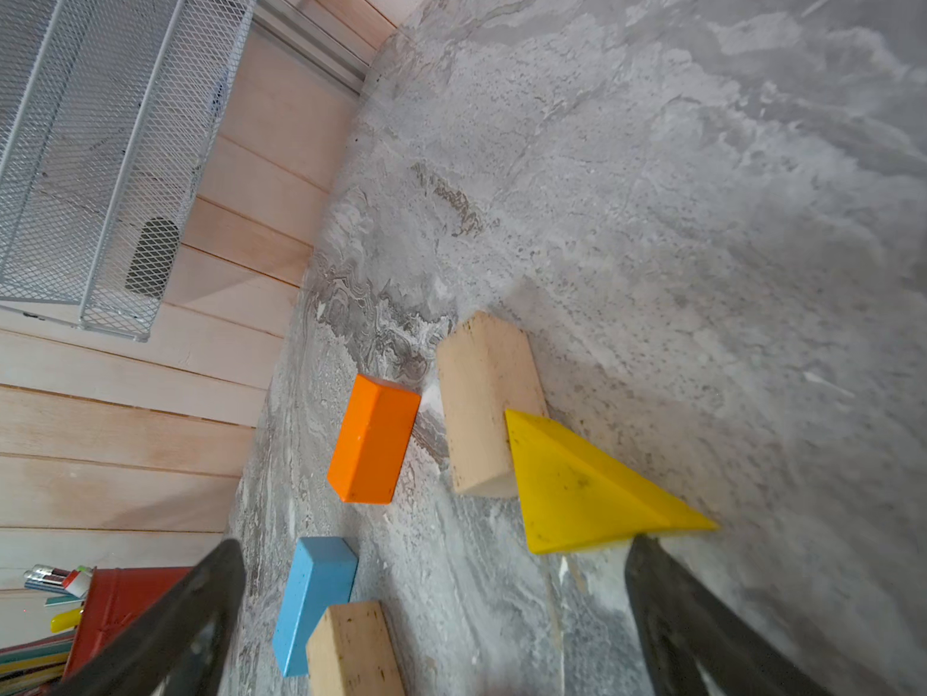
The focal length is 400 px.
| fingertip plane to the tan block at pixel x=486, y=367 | 6 cm. |
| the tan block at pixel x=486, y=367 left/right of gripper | Right. |
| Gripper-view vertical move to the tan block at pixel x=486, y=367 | Up. |
